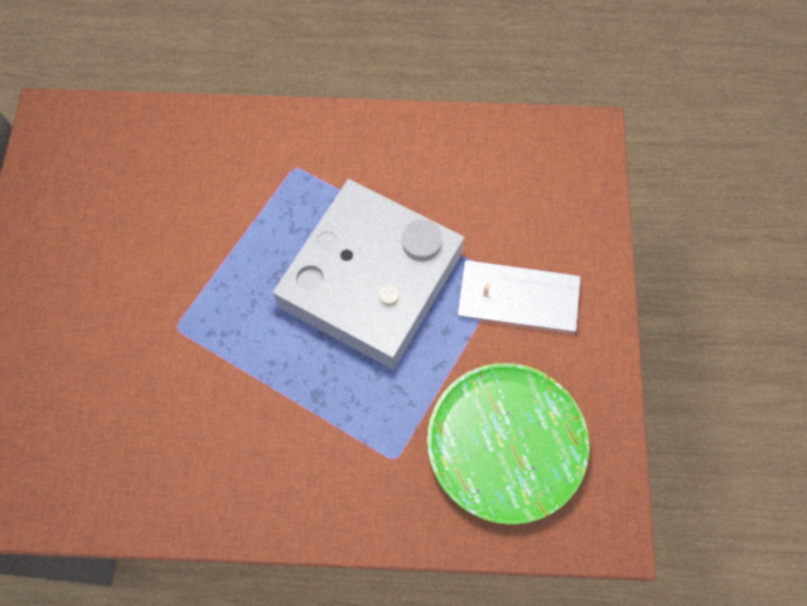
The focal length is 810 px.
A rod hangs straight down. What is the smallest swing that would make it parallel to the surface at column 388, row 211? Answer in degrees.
90°
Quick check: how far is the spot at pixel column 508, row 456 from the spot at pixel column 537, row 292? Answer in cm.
18 cm
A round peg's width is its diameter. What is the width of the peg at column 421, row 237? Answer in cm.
4 cm
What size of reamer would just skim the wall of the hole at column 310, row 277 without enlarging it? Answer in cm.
3 cm
